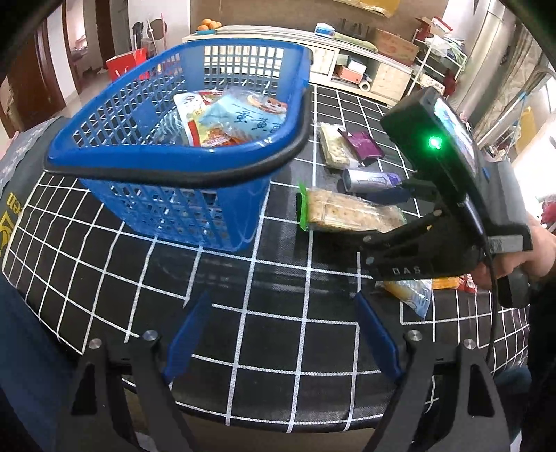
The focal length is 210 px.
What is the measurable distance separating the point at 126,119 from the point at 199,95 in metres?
0.109

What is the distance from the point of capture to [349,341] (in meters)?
0.165

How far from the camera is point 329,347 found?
161 mm

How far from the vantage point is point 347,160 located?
252 millimetres

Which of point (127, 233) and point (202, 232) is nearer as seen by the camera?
point (202, 232)

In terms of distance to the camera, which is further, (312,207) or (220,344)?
(312,207)

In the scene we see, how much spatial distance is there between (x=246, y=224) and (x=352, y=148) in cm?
19.6

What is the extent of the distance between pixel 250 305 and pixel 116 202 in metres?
0.138

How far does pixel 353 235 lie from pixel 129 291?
22.0cm

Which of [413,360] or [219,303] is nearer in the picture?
[413,360]

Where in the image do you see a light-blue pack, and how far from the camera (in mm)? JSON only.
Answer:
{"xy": [414, 296], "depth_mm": 169}

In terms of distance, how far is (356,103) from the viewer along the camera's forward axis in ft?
1.268

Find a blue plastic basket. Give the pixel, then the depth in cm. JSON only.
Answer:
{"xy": [181, 163], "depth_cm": 7.0}

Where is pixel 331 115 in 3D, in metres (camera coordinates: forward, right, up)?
(0.337, 0.091, 0.214)

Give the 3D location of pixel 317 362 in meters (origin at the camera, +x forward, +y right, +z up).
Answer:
(0.154, 0.030, -0.109)

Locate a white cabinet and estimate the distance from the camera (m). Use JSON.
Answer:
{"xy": [348, 66], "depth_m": 1.157}

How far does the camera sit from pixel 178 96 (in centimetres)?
21.0

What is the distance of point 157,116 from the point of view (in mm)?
198

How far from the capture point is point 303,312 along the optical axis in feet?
0.572

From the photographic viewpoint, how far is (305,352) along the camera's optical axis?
0.517ft
